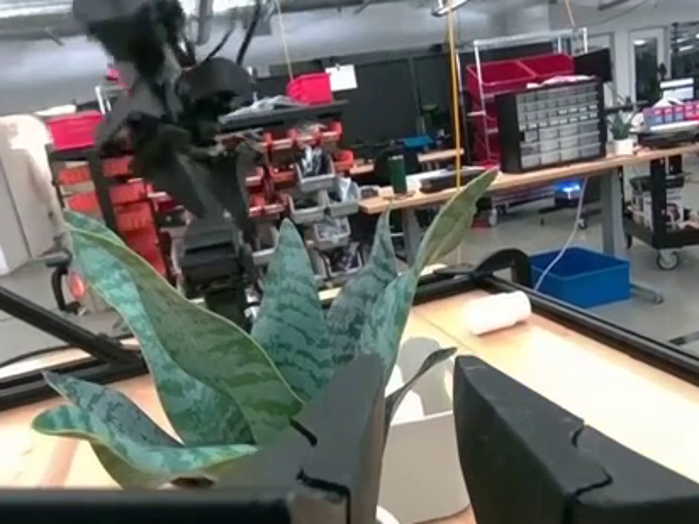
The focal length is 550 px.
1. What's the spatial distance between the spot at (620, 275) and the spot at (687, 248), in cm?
99.2
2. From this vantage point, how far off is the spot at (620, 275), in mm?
2820
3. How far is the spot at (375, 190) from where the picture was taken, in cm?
281.2
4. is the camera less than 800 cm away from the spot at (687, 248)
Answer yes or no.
Yes
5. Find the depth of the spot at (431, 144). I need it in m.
5.021
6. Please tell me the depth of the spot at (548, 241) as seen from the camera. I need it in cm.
394.8
